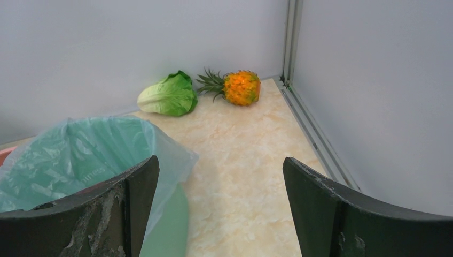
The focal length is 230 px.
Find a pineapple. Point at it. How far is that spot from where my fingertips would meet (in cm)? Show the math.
Where the fingertips would meet: pixel (220, 162), depth ~ 14.9 cm
Pineapple: pixel (236, 87), depth ~ 64.6 cm
Ahead = object depth - fingertip depth = 64.6 - 14.9 = 49.7 cm
Right of the fingertips ~ 3.3 cm
Down from the fingertips ~ -14.0 cm
Total distance = sqrt(ahead**2 + right**2 + down**2) = sqrt(49.7**2 + 3.3**2 + (-14.0)**2) = 51.7 cm
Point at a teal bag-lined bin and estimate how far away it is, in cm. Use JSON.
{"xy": [90, 147], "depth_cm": 39.0}
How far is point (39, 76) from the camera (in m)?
0.619
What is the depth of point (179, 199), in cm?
45.0
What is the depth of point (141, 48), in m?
0.629
